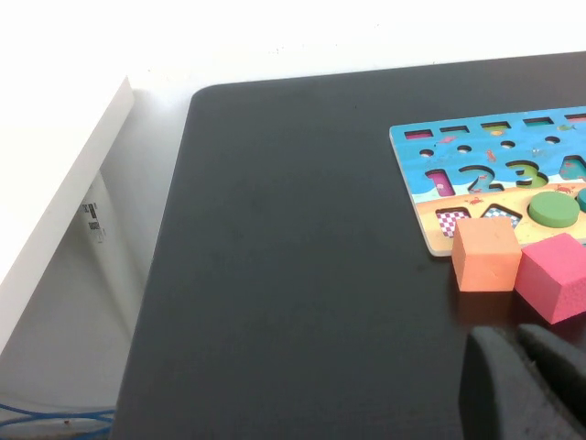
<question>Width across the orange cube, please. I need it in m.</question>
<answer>0.04</answer>
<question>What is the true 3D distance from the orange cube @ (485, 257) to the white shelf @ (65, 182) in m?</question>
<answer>0.33</answer>
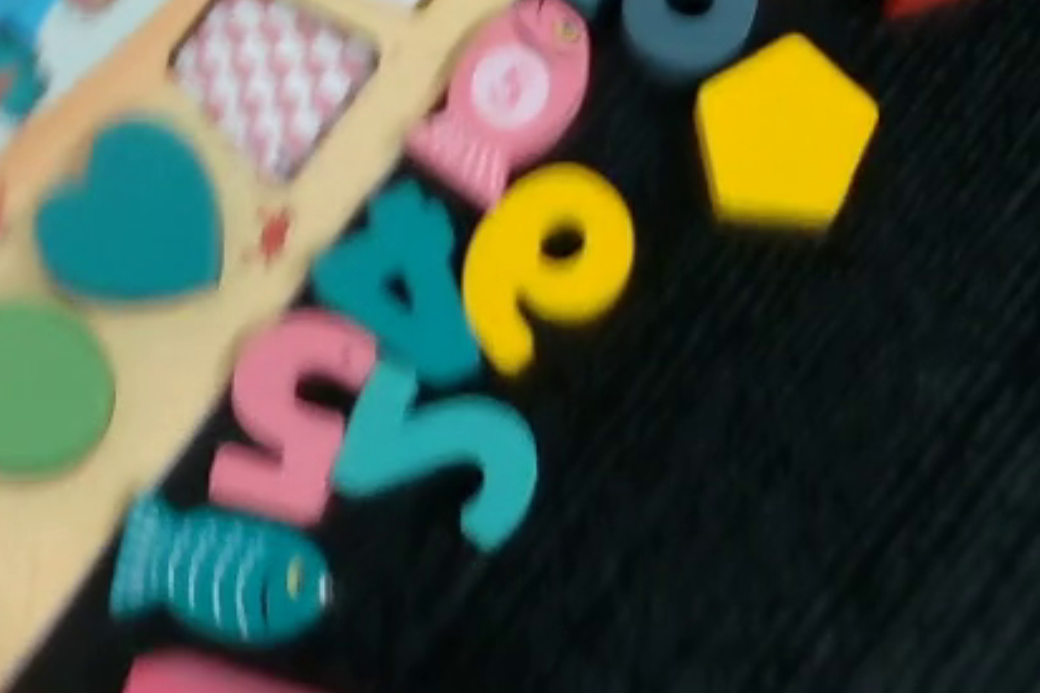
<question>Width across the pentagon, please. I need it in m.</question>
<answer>0.03</answer>
